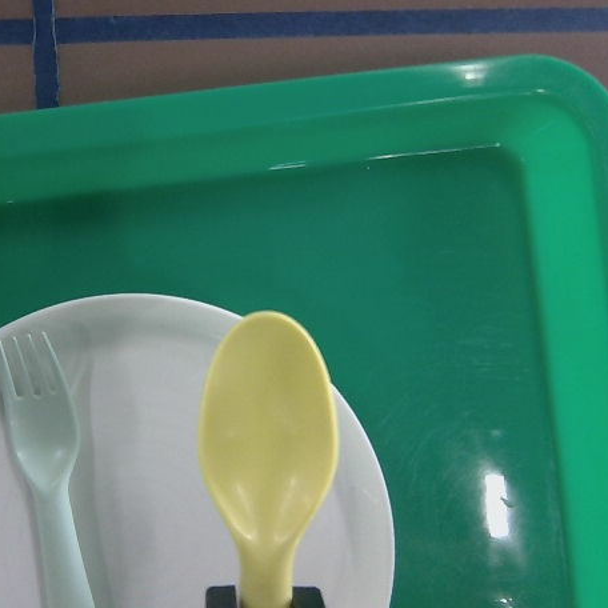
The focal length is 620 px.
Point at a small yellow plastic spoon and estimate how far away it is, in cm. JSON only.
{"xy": [268, 431], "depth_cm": 15.1}
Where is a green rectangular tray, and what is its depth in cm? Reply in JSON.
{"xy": [440, 215], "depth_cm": 24.5}
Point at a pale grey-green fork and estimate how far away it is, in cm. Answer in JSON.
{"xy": [43, 431], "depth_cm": 22.7}
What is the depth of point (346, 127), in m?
0.222
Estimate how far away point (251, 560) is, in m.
0.142
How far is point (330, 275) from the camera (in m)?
0.244
